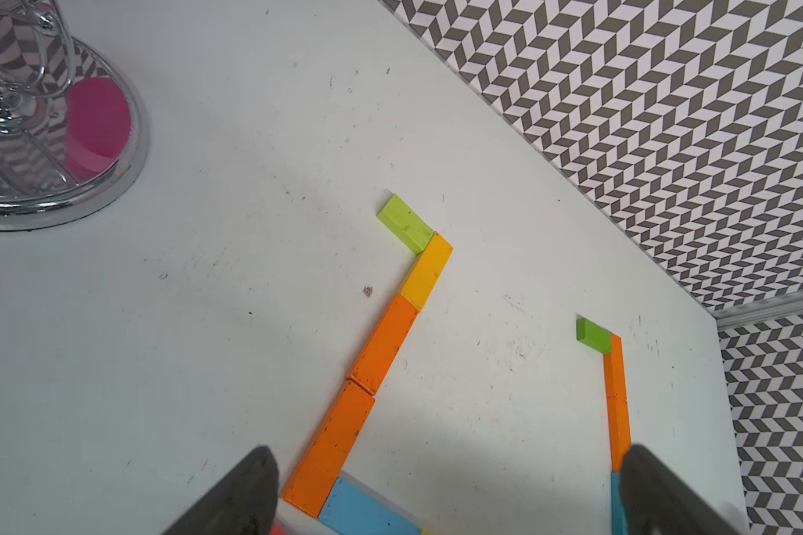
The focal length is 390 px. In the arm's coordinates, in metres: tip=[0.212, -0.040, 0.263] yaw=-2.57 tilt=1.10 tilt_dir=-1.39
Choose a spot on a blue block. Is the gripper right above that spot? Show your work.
Blue block: at (353, 512)
Going straight down, the gripper lands at: (215, 461)
Offset right in the picture: about 0.103 m
Offset up in the picture: about -0.032 m
Picture right, in the arm's axes = (cos(yaw), sin(yaw)) = (cos(-2.57), sin(-2.57)) = (-0.841, -0.541)
Picture up, in the arm's axes = (-sin(yaw), cos(yaw)) = (0.541, -0.841)
Move = offset right * picture right + offset up * picture up = 0.103 * (-0.841, -0.541) + (-0.032) * (0.541, -0.841) = (-0.104, -0.029) m
New position = tip + move = (0.212, -0.040) + (-0.104, -0.029) = (0.108, -0.069) m
Distance to move = sqrt((-0.104)^2 + (-0.029)^2) = 0.108 m
Lined up (within 0.02 m)? 0.108 >= 0.02, so no
